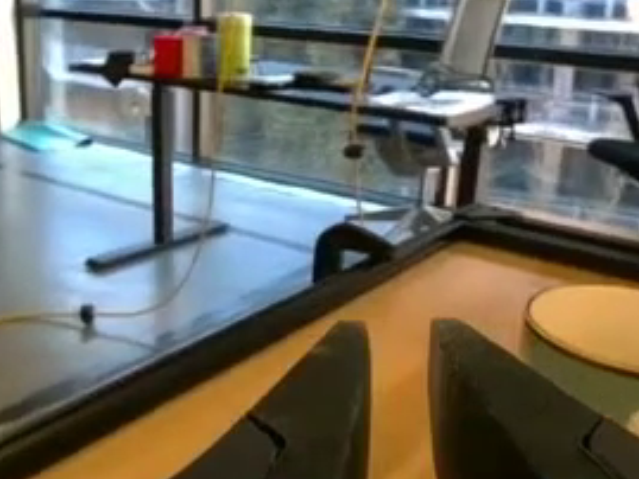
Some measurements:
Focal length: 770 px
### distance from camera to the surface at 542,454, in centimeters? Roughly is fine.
Roughly 7cm.

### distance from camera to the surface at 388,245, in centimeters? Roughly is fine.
Roughly 71cm.

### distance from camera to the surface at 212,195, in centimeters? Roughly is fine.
Roughly 389cm.

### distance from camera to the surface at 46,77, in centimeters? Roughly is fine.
Roughly 471cm.

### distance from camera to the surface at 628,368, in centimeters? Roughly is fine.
Roughly 30cm.

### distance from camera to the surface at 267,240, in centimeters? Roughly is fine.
Roughly 347cm.

